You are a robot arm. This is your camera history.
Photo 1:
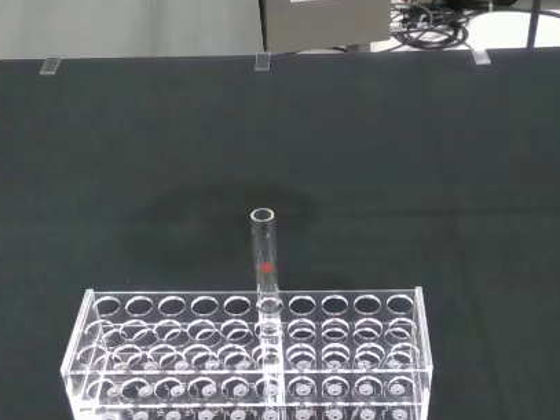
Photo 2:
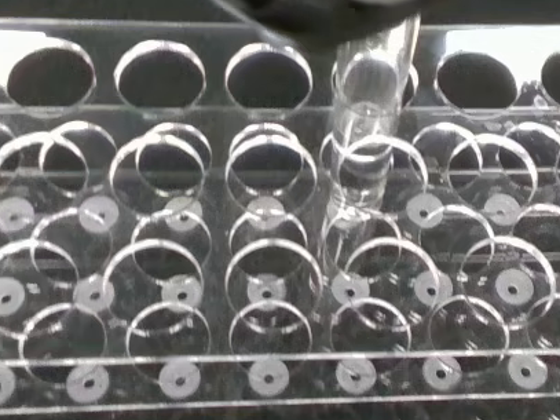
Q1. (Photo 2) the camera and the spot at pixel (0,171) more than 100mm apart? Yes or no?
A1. yes

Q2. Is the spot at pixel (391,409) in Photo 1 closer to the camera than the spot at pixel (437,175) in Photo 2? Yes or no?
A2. no

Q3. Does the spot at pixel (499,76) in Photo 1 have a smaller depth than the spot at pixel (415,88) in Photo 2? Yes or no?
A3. no

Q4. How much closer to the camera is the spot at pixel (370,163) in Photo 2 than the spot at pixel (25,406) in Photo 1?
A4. 374mm

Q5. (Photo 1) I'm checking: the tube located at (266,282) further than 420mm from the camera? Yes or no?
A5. yes

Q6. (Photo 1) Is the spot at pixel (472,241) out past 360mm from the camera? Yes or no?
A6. yes

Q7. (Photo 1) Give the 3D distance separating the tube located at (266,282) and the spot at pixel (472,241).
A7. approximately 252mm

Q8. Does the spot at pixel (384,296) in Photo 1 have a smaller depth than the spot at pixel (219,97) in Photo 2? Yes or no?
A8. no

